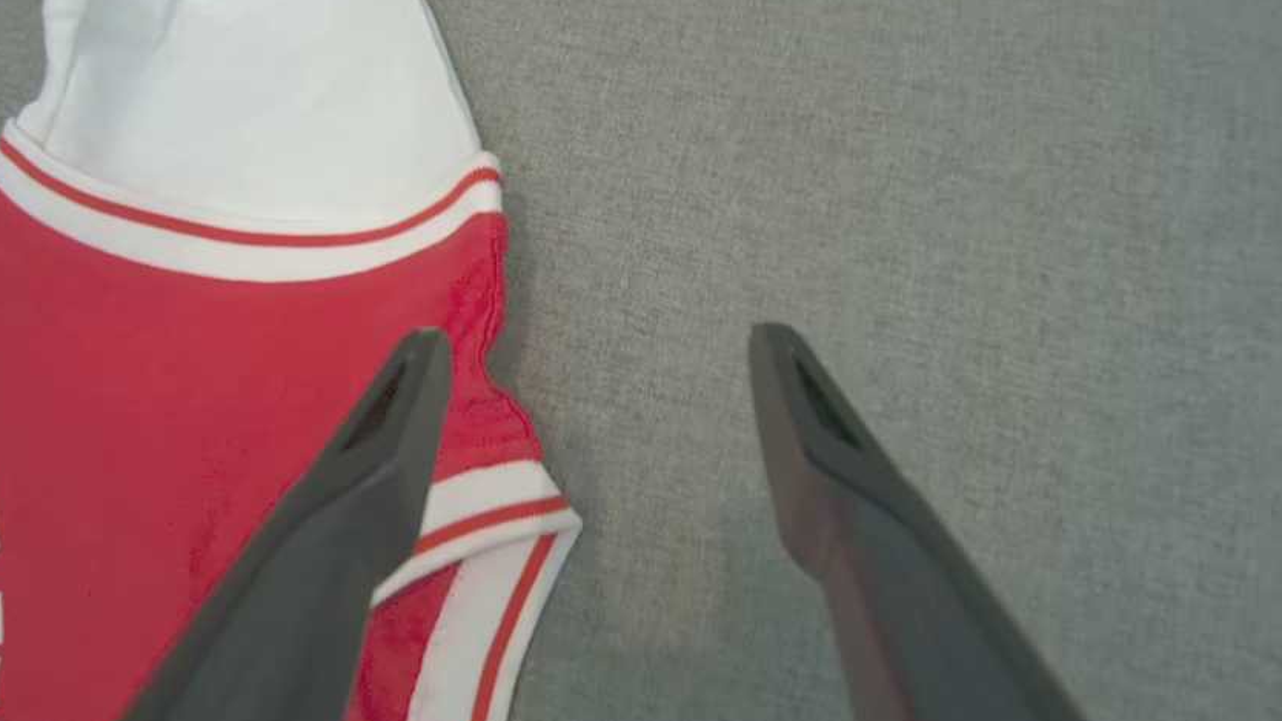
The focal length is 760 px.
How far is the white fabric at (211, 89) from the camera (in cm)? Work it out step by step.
Physical span ≈ 12.4 cm
Endpoints: (36, 141), (434, 24)
Span in the image = √((434 - 36)² + (141 - 24)²) = 415 px
Depth = focal length × physical span / span in the image = 760 × 12.4 / 415 = 22.7 cm
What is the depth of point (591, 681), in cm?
16.8
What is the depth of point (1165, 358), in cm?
17.3
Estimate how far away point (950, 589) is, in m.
0.067
